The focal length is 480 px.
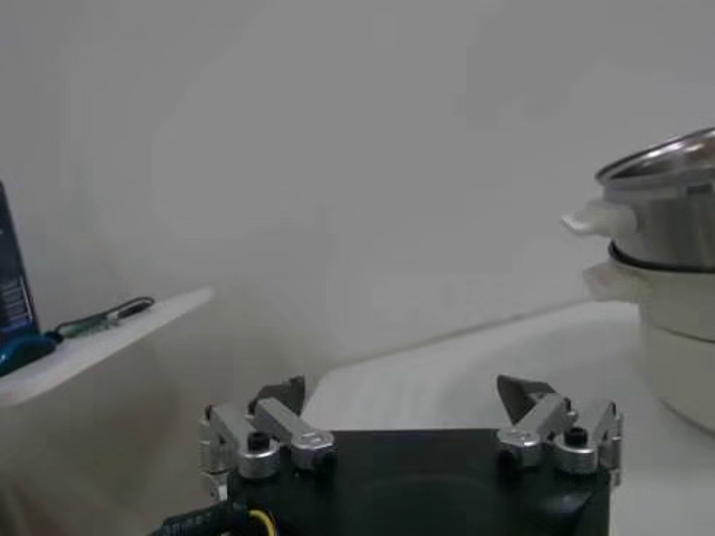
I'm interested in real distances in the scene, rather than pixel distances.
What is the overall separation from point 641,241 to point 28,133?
924 mm

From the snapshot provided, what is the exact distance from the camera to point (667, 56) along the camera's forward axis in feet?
2.112

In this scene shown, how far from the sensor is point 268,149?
2.500 feet

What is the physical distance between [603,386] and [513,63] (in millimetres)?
461

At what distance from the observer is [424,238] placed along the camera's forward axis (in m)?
0.752

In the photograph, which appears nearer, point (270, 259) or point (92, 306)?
point (270, 259)

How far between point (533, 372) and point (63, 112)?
83.0 centimetres

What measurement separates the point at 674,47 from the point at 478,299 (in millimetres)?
448

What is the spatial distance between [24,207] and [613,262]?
92.9 cm

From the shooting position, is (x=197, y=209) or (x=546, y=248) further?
(x=197, y=209)

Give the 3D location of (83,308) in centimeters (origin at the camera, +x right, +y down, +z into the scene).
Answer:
(-49.5, 7.3, 88.1)

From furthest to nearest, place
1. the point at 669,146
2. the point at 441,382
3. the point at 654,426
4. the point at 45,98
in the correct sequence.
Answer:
the point at 45,98, the point at 441,382, the point at 669,146, the point at 654,426

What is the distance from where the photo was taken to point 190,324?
2.811ft

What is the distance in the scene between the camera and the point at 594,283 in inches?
16.32

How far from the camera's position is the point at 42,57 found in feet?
2.591

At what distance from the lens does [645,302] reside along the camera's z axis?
37.9 cm

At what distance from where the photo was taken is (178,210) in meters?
0.809

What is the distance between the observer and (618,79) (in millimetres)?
661

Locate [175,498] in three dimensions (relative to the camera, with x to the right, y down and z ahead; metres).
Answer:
(-0.360, 0.458, 0.954)

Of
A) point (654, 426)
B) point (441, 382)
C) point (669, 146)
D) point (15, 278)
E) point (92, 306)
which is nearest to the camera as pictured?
point (654, 426)

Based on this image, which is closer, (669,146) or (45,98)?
(669,146)

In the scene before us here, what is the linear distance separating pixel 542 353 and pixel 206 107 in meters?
0.620

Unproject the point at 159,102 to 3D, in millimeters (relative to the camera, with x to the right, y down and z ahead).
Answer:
(-315, -263, 775)
